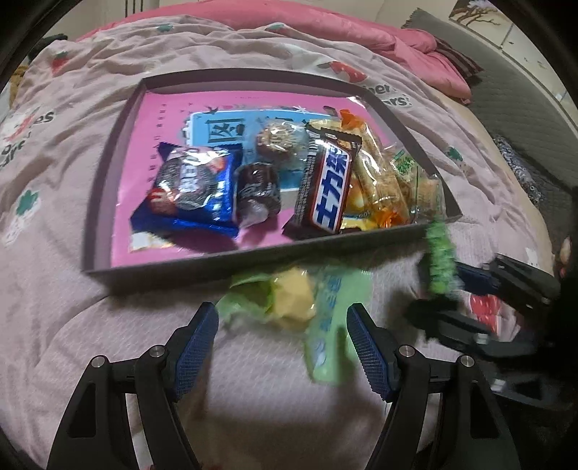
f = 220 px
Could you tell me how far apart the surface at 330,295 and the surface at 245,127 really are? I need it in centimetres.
About 16.4 centimetres
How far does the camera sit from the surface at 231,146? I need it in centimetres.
About 14.0 centimetres
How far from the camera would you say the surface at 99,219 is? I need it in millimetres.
About 101 millimetres
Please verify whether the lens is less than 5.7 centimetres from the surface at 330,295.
No
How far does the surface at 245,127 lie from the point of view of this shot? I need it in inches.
About 7.3 inches
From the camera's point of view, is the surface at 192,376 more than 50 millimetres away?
Yes
